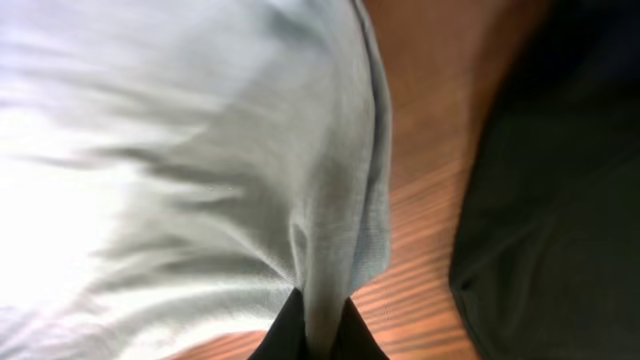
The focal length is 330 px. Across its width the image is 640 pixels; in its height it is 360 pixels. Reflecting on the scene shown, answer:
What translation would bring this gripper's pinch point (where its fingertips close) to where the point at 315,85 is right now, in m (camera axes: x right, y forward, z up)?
(-0.001, 0.072, 0.083)

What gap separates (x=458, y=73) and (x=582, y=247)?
12.8cm

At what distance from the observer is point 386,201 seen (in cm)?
20.4

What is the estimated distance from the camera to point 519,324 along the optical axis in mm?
226

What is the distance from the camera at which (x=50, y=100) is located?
17.8 centimetres

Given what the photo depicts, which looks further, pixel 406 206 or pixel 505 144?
pixel 406 206

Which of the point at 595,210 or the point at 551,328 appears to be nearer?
the point at 595,210

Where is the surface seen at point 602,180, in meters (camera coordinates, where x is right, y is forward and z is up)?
(0.148, 0.166, -0.001)

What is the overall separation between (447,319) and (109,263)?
0.25 m

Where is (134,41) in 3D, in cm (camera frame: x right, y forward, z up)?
(-9.2, 16.2, 6.9)

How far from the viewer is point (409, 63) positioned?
0.550 ft

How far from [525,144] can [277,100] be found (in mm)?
131

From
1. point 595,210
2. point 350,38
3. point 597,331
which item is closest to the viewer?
point 350,38

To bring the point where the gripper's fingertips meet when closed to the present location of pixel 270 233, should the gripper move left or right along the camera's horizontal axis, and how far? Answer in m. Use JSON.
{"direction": "left", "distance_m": 0.029}

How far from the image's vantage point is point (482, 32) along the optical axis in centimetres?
15.5

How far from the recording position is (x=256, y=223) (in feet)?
0.65

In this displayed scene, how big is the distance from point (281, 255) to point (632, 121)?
194mm

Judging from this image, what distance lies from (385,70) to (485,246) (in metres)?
0.12

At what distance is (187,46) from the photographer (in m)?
0.16

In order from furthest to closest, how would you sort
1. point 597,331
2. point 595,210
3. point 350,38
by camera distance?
point 597,331, point 595,210, point 350,38

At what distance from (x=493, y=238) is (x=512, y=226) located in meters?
0.01

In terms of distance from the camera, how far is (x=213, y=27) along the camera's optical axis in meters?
0.16

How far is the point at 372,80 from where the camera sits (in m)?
0.16

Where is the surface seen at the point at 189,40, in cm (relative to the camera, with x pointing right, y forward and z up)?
(-6.3, 15.9, 6.9)

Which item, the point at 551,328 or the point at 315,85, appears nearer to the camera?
the point at 315,85

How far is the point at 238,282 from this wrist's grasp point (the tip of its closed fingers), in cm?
14.0

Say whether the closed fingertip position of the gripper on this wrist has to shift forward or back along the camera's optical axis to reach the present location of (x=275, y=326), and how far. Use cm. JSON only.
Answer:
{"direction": "back", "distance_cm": 2.9}
